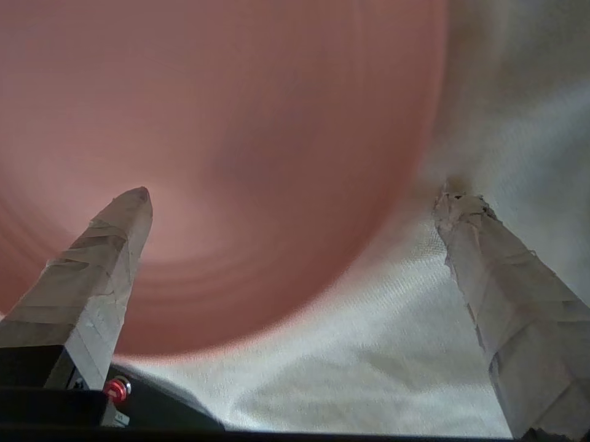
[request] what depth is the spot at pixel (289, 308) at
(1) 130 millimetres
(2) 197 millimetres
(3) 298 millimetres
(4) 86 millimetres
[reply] (1) 130 millimetres
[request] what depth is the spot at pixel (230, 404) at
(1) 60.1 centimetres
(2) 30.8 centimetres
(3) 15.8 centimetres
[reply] (3) 15.8 centimetres
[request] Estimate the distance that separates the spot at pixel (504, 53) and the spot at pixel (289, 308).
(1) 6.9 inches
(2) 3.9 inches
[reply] (2) 3.9 inches
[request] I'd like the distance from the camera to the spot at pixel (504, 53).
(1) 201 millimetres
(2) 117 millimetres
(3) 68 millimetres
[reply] (2) 117 millimetres
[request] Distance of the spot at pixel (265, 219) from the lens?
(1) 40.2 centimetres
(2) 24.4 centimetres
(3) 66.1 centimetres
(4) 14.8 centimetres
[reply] (4) 14.8 centimetres
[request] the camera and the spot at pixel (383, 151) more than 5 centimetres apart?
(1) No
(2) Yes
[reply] (2) Yes
